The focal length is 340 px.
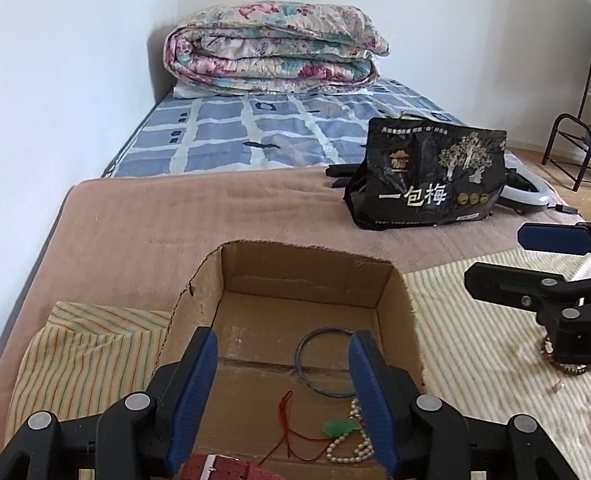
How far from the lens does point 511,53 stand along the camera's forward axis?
4.780ft

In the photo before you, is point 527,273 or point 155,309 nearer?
point 527,273

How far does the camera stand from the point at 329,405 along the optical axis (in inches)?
9.47

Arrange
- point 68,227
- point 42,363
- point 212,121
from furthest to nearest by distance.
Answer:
point 212,121
point 68,227
point 42,363

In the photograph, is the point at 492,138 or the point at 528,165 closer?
the point at 492,138

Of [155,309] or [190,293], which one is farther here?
[155,309]

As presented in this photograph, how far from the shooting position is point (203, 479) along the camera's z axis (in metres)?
0.14

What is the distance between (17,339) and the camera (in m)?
0.25

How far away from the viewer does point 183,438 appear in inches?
2.80

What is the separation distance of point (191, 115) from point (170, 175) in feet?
1.39

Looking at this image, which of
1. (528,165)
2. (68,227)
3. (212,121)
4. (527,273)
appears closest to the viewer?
(527,273)

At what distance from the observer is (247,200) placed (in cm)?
48.0

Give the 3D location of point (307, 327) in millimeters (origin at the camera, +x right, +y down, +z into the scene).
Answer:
(11, 79, 300)

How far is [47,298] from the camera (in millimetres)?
298

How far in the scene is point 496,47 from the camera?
143.9cm

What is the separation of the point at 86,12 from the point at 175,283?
0.53 metres

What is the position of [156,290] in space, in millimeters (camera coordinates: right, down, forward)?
(-144, 52, 330)

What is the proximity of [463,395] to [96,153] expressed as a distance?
0.68 meters

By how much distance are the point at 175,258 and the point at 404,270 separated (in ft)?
0.87

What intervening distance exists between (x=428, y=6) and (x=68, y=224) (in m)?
1.75

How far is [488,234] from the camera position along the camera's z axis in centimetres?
45.5

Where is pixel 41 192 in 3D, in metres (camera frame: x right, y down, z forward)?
(-0.347, -0.068, 0.368)

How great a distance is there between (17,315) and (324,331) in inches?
13.93
